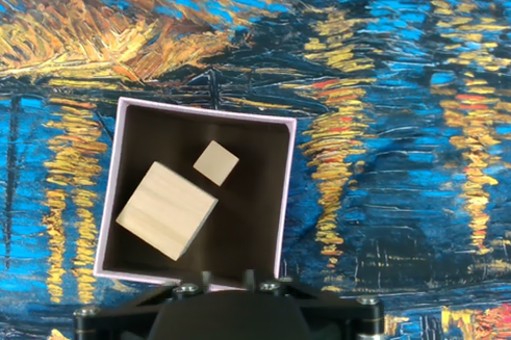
Operator: Between the larger tan wooden block at (167, 210) and the small cube at (218, 161), which one is actually bigger?
Robot: the larger tan wooden block
Operator: Which direction must the larger tan wooden block at (167, 210) be moved, horizontally, to be centred in the photograph?
Robot: right
Operator: how far and which way, in camera directions (left/right, up/down, forward/back), is the larger tan wooden block at (167, 210) from the small cube at (218, 161)? (Unit: cm)
Robot: 4.2 centimetres to the left, then 4.1 centimetres down, then 3.0 centimetres back
